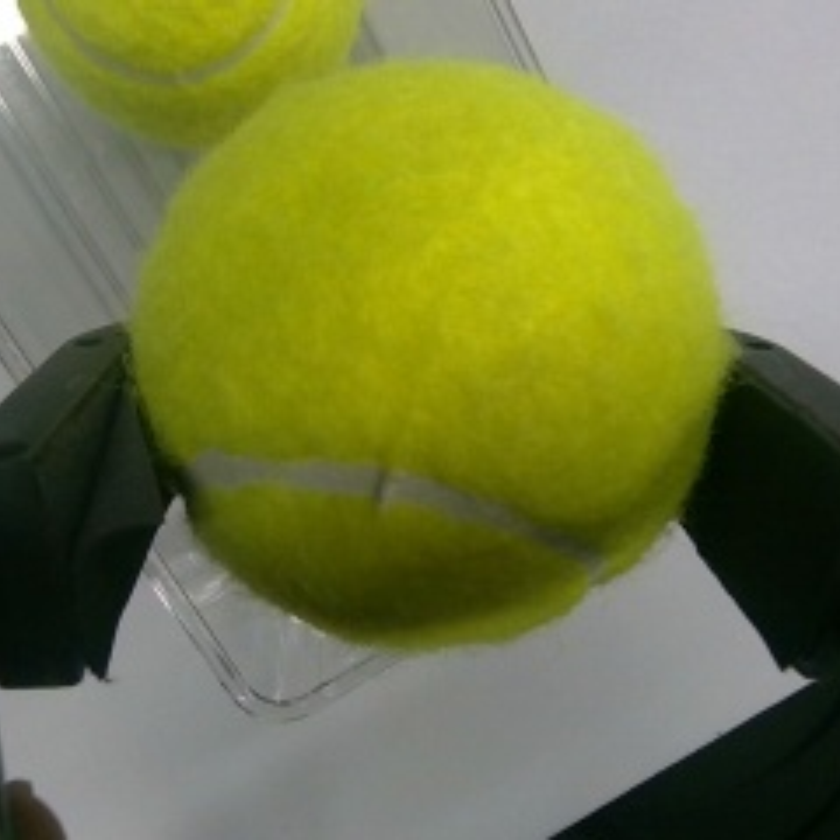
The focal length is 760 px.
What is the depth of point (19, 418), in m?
0.077
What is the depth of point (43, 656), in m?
0.077
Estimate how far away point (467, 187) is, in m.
0.061
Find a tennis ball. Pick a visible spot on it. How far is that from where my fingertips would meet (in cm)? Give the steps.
Where the fingertips would meet: at (411, 387), depth ≈ 10.8 cm
Tennis ball: at (432, 348), depth ≈ 5.9 cm
Ahead = object depth - fingertip depth = 5.9 - 10.8 = -4.9 cm
Right of the fingertips ≈ -0.1 cm
Down from the fingertips ≈ -0.1 cm
Distance = sqrt(ahead^2 + right^2 + down^2) = sqrt((-4.9)^2 + (-0.1)^2 + (-0.1)^2) = 4.9 cm
